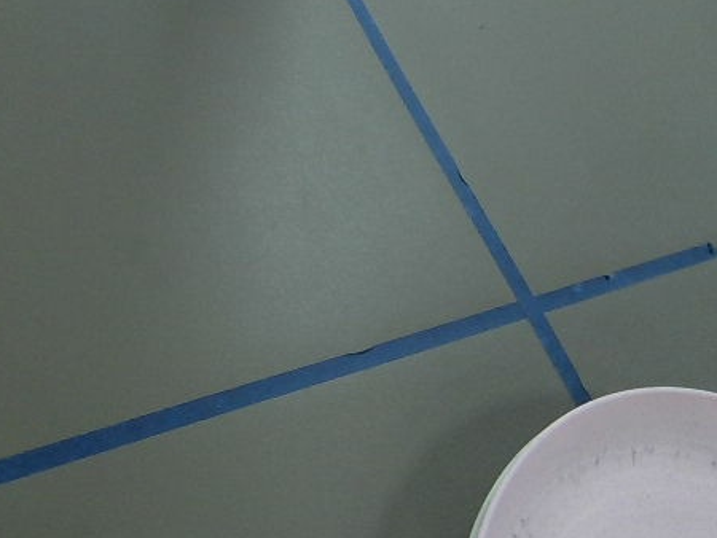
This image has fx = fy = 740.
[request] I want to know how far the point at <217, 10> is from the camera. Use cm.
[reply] It's about 43.5 cm away.
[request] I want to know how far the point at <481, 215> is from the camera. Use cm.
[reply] It's about 40.5 cm away.
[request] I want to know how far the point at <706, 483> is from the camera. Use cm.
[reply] It's about 34.4 cm away.
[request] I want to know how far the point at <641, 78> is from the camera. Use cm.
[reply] It's about 48.8 cm away.
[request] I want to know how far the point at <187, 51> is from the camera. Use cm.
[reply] It's about 41.5 cm away.
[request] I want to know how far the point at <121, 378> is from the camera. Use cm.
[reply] It's about 31.5 cm away.
